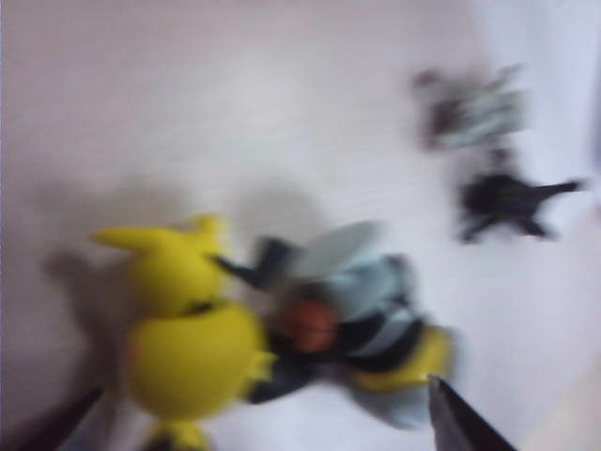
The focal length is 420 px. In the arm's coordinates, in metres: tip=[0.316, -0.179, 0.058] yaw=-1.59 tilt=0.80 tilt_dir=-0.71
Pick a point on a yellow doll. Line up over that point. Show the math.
Yellow doll: at (194, 356)
Where the gripper would land: (250, 387)
Offset right in the image ≈ -0.014 m
Offset up in the image ≈ 0.009 m
Image right, in the arm's axes = (cos(yaw), sin(yaw)) = (cos(-1.59), sin(-1.59)) = (-0.019, -1.000)
Image up, in the arm's axes = (-sin(yaw), cos(yaw)) = (1.000, -0.019)
Move = offset right * image right + offset up * image up = -0.014 * (-0.019, -1.000) + 0.009 * (1.000, -0.019) = (0.009, 0.014) m
New position = tip + move = (0.316, -0.179) + (0.009, 0.014) = (0.325, -0.165) m
Distance to move = sqrt(0.009^2 + 0.014^2) = 0.017 m
Already lined up (within 0.02 m)? 0.017 < 0.02, so yes
